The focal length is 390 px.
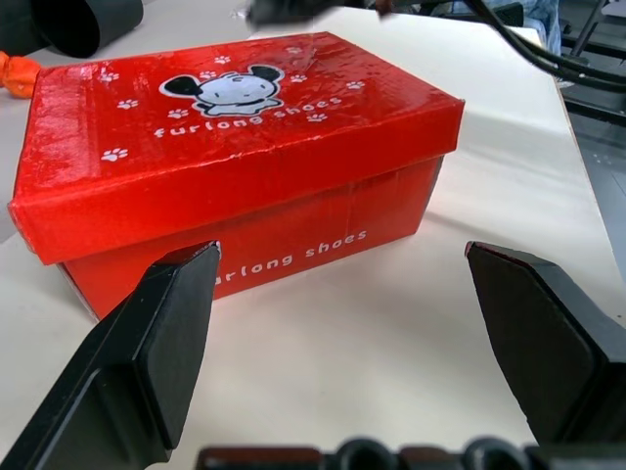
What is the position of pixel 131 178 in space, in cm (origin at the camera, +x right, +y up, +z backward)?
(-6.8, 2.1, -14.3)

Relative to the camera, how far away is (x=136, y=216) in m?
0.151

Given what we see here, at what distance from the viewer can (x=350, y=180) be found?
188mm

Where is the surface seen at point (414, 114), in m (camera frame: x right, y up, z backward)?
(0.047, 0.058, -0.184)

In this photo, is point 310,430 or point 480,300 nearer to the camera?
point 480,300

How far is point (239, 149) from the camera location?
0.159m

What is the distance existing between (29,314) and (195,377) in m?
0.165

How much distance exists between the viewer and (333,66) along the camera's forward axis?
9.17 inches

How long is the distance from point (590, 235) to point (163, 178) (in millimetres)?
271

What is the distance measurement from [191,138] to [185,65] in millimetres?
94

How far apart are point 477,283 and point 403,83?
14.6 cm

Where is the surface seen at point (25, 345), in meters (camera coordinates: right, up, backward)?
(-0.140, -0.053, -0.185)

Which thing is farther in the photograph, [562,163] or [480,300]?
[562,163]

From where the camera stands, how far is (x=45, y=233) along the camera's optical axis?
0.139m

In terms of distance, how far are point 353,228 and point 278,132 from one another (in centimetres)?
7.5

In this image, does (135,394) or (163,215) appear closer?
(135,394)

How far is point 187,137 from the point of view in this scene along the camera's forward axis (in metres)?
0.167

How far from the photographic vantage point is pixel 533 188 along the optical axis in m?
0.296

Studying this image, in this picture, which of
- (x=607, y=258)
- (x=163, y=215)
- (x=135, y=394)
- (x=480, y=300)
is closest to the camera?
(x=135, y=394)

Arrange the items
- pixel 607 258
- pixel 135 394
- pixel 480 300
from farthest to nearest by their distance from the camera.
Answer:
pixel 607 258, pixel 480 300, pixel 135 394

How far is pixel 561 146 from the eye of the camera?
337 millimetres

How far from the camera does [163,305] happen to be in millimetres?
69

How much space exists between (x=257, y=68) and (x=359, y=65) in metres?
0.061
